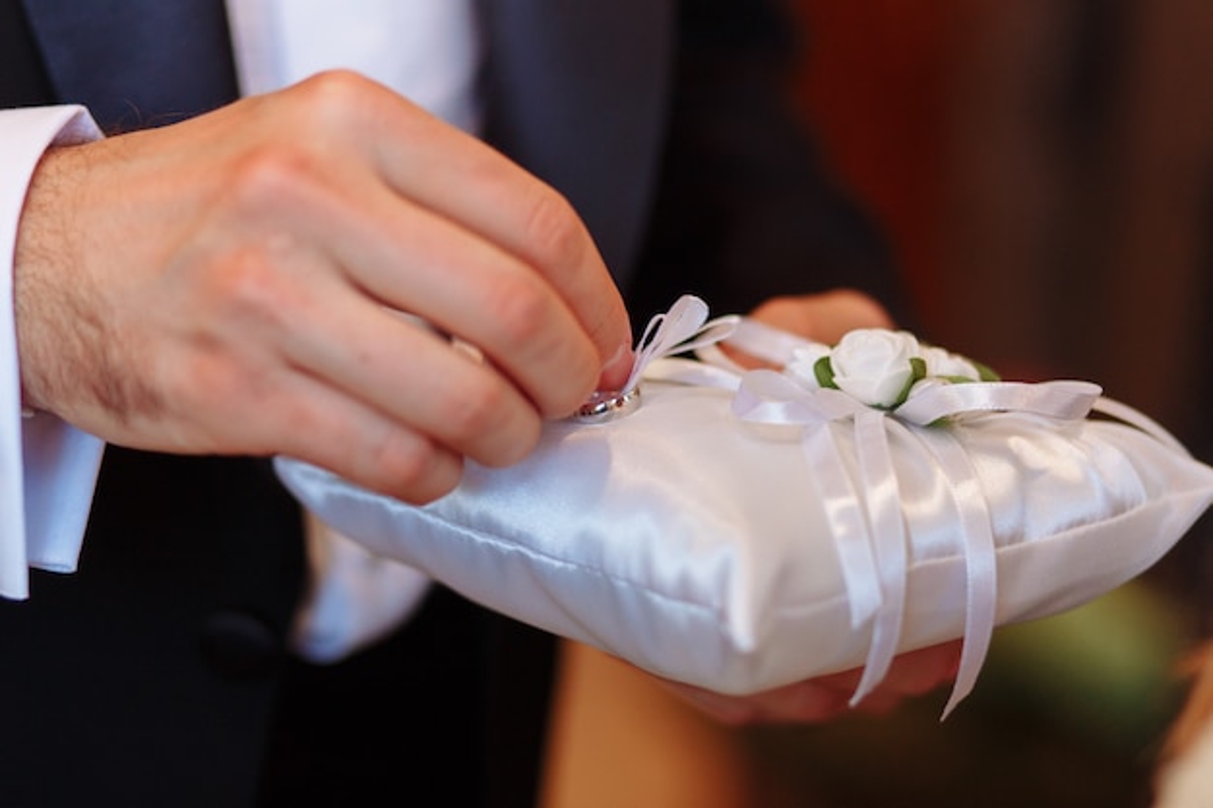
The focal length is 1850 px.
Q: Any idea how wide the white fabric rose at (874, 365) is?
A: 0.021 m
